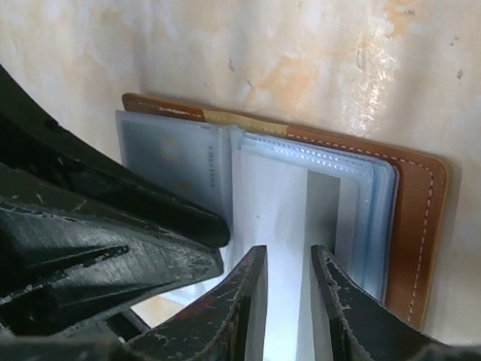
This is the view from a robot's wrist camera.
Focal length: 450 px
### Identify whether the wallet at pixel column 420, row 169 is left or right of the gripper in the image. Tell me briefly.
Right!

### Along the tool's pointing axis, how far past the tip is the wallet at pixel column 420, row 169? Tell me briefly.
Estimated 7mm.

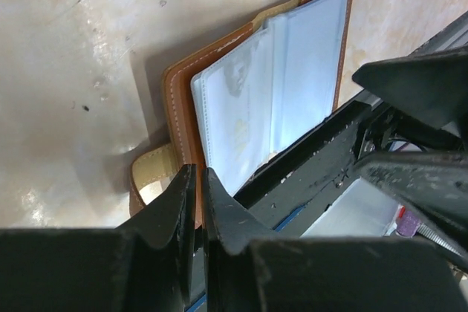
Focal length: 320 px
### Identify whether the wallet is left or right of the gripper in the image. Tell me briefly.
Right!

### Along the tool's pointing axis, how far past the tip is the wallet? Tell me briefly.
Estimated 44mm.

